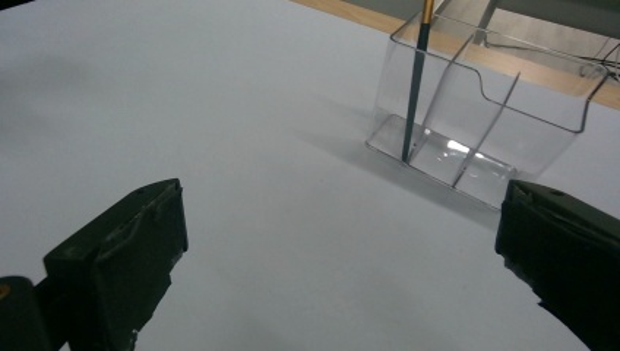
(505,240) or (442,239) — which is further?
(442,239)

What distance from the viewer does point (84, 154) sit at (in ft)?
0.881

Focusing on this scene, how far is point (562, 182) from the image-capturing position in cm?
27.6

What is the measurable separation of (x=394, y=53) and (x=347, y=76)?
14.7cm

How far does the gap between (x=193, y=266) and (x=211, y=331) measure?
4.4 centimetres

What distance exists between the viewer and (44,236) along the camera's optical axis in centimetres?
22.0

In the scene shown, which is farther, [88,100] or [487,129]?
[88,100]

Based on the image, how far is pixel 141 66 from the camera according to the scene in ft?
1.166

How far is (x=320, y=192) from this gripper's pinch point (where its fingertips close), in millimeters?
143

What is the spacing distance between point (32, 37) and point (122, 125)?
21.9 centimetres

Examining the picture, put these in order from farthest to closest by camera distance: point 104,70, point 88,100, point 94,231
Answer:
1. point 104,70
2. point 88,100
3. point 94,231

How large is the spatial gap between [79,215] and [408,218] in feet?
0.803

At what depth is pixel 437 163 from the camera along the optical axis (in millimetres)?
257

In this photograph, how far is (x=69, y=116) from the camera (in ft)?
0.977

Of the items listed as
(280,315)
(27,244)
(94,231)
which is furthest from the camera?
(27,244)

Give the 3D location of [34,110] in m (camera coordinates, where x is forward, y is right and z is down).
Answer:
(0.300, -0.262, -0.062)

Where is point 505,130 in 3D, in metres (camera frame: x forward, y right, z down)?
(0.214, 0.132, -0.030)

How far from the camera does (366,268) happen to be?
216 mm

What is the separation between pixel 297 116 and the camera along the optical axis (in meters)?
0.312

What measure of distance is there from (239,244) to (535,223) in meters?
0.185

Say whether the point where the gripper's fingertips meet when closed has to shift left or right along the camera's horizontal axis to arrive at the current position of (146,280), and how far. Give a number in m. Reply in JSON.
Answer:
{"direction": "left", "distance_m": 0.045}

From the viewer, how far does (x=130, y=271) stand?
0.065m

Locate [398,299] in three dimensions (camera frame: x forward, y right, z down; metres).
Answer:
(0.204, 0.057, 0.080)

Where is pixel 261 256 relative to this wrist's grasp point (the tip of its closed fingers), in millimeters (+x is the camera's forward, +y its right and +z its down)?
(106, -42, 49)

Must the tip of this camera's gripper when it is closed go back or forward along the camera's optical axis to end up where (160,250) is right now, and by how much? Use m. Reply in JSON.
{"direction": "back", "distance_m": 0.038}

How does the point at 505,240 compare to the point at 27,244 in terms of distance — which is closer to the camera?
the point at 505,240
